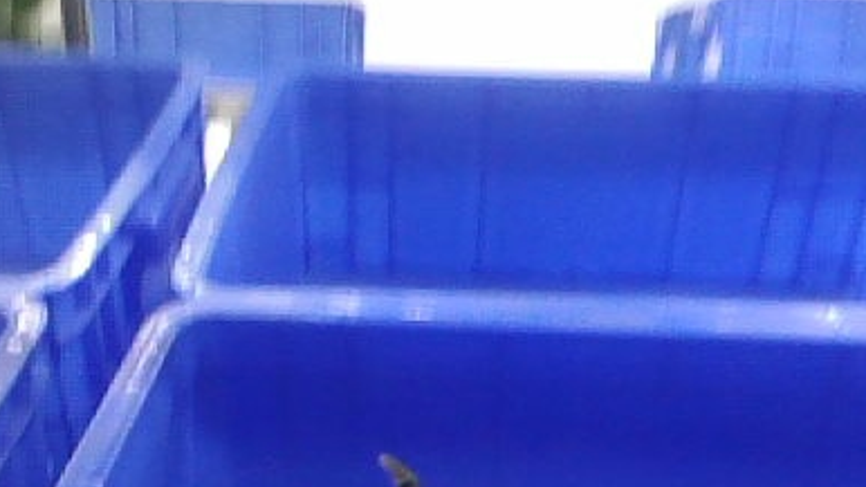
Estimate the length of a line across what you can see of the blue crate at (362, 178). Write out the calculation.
Physical size ≈ 14.8 cm
Edge pixels: (654, 290), (658, 83)
Apparent size = √((658 - 654)² + (290 - 83)²) = 207 px
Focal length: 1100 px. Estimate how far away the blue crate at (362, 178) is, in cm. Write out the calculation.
Depth = focal length · physical size / apparent size = 1100 · 14.8 / 207 = 78.6 cm
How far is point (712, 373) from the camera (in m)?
0.456
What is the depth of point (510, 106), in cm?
73.7
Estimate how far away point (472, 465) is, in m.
0.486
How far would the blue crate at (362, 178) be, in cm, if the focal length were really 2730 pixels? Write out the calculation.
Depth = focal length · physical size / apparent size = 2730 · 14.8 / 207 = 195.2 cm
